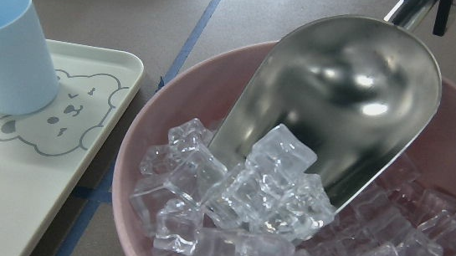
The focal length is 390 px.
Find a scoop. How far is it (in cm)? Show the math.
Pixel: (350, 82)
Endpoints: (298, 29), (411, 142)
Size in pixels = sqrt((411 - 298)**2 + (142 - 29)**2) = 160 px
Actual size ~ 8.6 cm
Depth = focal length * actual size / size in pixels = 390 * 8.6 / 160 = 21.0 cm
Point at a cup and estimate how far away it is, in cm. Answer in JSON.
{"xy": [28, 79], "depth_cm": 31.2}
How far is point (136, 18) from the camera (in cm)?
43.3
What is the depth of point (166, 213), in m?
0.19
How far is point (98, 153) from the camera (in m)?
0.31
